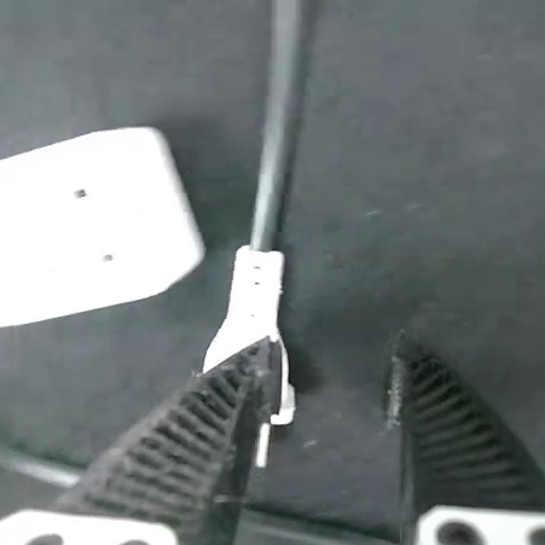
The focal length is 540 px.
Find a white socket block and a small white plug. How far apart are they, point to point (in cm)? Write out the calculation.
White socket block: at (57, 230), depth ≈ 10.7 cm
Small white plug: at (250, 314), depth ≈ 13.0 cm
Offset in the image plane ≈ 3.8 cm
Depth offset = 13.0 - 10.7 = 2.3 cm
Total distance = sqrt(offset in the image plane^2 + depth offset^2) = sqrt(3.8^2 + 2.3^2) = 4.4 cm
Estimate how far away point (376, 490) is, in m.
0.147
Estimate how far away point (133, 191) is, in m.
0.104
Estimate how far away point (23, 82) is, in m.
0.116
